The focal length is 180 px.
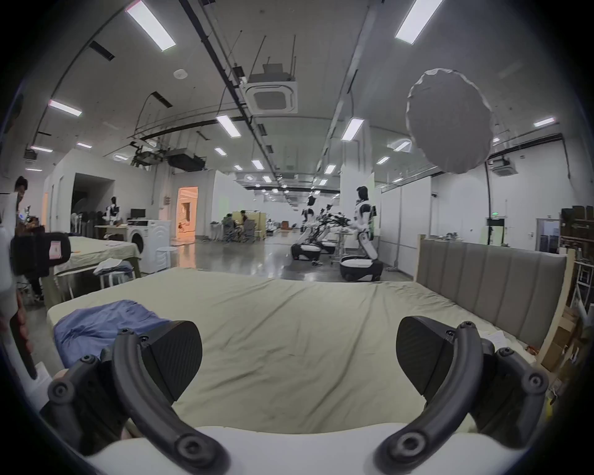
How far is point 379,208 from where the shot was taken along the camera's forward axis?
4427mm

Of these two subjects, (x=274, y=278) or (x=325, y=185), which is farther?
(x=325, y=185)

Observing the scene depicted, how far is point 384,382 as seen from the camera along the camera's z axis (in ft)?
1.034

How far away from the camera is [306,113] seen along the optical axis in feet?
19.383

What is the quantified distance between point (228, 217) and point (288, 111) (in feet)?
16.488

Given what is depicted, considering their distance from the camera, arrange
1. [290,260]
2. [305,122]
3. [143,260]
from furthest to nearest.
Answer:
1. [305,122]
2. [290,260]
3. [143,260]

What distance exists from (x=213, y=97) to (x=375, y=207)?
5.901 metres

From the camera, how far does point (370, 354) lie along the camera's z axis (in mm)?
441

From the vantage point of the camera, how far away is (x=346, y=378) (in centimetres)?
34.8

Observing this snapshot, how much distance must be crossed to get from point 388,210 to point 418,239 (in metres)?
3.065

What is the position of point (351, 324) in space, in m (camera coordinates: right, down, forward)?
(0.224, 0.352, 0.639)

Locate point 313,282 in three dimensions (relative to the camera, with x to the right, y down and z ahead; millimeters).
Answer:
(117, 314, 1196)

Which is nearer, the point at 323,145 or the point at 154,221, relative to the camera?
the point at 154,221

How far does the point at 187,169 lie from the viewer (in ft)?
21.519

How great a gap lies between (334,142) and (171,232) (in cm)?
859.0

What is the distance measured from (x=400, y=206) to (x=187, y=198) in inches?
351.12

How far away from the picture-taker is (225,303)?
2.497ft

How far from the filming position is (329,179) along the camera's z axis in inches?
340.79

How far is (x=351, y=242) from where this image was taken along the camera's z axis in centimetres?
588.6

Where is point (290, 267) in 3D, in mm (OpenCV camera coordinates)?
(-123, 626, 3728)

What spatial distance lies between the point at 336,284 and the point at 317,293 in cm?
22.3

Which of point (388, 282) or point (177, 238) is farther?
point (177, 238)

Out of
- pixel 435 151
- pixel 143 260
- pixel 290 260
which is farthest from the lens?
pixel 290 260
